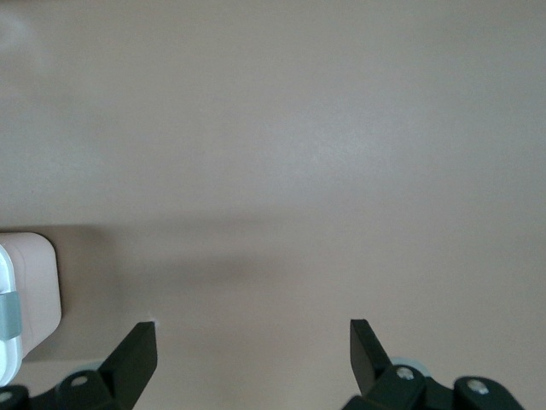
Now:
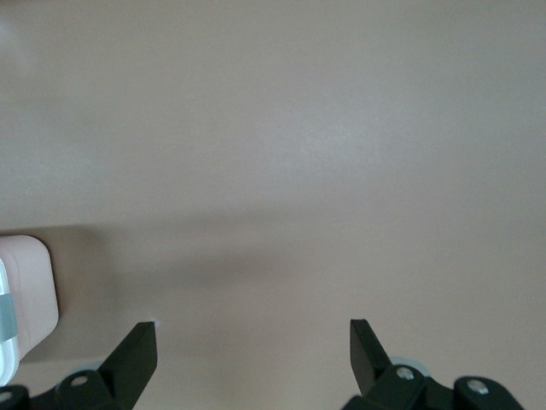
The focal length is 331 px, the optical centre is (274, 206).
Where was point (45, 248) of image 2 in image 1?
[51, 247]
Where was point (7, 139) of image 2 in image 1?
[18, 136]
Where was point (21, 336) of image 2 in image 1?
[25, 335]
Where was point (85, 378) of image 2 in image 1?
on the gripper
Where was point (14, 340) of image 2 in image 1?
[18, 339]
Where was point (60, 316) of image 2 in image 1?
[64, 315]
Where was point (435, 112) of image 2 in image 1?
[447, 126]
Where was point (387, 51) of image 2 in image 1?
[402, 64]
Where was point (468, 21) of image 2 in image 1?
[483, 38]
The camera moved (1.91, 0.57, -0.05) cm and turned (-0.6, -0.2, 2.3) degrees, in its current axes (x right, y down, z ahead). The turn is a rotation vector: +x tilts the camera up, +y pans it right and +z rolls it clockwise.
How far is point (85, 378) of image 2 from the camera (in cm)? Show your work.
In image 1: it moves with the camera, so can't triangulate
Estimated depth ≈ 10.7 cm
